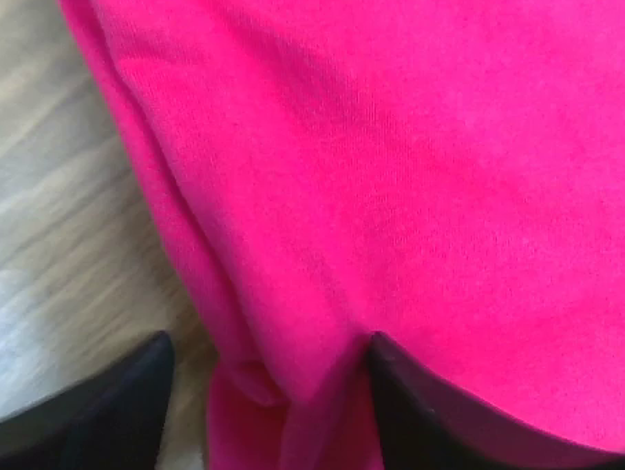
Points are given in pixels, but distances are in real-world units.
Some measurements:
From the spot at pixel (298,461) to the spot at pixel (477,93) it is 0.111 m.
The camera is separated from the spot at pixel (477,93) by 0.156 m.
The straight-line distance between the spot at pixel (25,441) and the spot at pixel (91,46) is 0.089 m.
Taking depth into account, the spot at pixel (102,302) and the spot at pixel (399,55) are 0.103 m apart.
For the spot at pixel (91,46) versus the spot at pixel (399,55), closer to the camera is the spot at pixel (91,46).
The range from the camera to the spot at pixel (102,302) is 0.142 m.
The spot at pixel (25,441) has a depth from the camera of 0.071 m.
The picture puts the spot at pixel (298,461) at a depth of 0.131 m.
